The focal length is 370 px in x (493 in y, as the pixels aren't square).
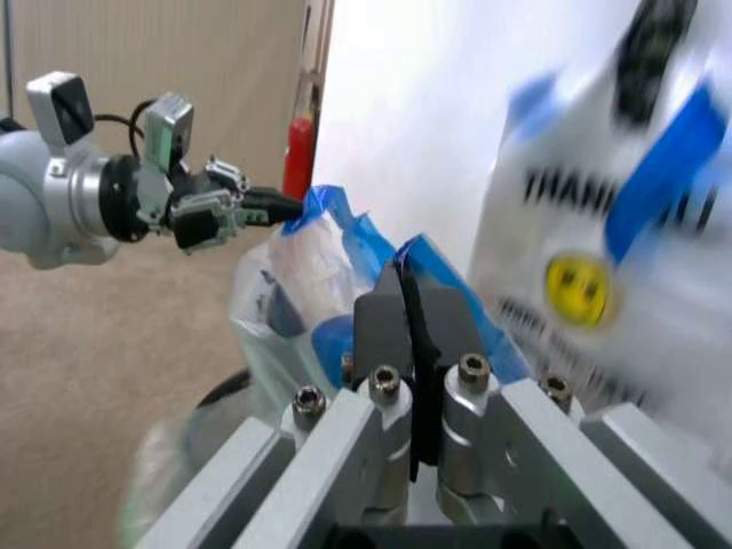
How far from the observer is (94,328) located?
0.81 m

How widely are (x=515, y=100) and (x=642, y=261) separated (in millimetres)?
204

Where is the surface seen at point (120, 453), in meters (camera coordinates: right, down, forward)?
(-0.376, 0.208, 0.581)

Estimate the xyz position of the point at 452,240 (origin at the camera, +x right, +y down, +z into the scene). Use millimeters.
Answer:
(154, -46, 624)

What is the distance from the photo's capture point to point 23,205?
36.7 cm

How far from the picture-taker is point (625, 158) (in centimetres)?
40.5

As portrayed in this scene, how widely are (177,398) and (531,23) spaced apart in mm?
758

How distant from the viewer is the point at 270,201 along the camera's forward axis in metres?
0.37

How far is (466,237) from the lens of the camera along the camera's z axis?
599 mm

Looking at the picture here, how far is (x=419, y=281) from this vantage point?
0.13m

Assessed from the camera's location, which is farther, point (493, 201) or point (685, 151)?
point (493, 201)

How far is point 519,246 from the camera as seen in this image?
500 mm

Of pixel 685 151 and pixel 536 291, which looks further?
pixel 536 291

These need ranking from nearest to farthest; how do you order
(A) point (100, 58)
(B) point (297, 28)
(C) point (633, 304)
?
(C) point (633, 304)
(A) point (100, 58)
(B) point (297, 28)

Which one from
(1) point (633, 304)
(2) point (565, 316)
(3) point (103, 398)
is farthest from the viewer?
(3) point (103, 398)

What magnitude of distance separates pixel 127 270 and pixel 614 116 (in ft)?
3.82

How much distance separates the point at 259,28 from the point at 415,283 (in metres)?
2.24

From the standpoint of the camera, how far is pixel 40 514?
0.48 meters

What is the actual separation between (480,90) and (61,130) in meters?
0.54

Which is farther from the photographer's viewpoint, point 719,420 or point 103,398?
point 103,398

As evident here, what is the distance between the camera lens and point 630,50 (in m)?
0.39

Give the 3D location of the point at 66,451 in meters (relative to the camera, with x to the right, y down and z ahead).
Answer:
(-0.444, 0.198, 0.560)

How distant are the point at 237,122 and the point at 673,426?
215.8 cm
